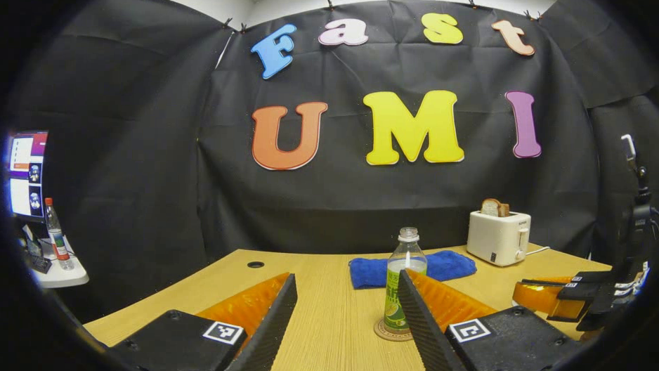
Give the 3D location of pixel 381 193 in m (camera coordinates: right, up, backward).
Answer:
(0.163, -0.029, -0.679)

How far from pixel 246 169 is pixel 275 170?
112 mm

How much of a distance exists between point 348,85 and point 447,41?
48.7cm

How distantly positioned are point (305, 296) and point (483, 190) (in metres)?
0.655

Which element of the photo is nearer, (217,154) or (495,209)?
(495,209)

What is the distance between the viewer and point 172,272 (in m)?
0.600

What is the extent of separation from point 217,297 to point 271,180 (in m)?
0.474

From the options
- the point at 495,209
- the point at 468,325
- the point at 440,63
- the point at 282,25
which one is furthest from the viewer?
the point at 282,25

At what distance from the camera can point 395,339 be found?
0.250m

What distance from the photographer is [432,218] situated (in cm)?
65.5

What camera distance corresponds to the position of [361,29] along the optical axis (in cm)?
70.4

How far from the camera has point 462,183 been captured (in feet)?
2.073

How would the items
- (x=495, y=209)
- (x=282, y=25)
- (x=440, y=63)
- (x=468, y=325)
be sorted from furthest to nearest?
(x=282, y=25) → (x=440, y=63) → (x=495, y=209) → (x=468, y=325)

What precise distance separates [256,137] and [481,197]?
0.830 metres

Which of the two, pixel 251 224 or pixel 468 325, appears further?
pixel 251 224

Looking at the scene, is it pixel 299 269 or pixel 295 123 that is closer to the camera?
pixel 299 269

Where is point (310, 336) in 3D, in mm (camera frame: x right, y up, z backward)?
(-36, -271, -276)

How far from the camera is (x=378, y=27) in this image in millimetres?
693

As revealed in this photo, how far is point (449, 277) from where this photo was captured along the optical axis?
443 mm

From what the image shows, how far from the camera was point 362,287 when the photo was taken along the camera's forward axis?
1.478 feet

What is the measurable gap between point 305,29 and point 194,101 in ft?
1.988

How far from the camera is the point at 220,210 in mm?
790

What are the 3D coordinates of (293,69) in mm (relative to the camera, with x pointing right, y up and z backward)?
(-154, 528, -776)
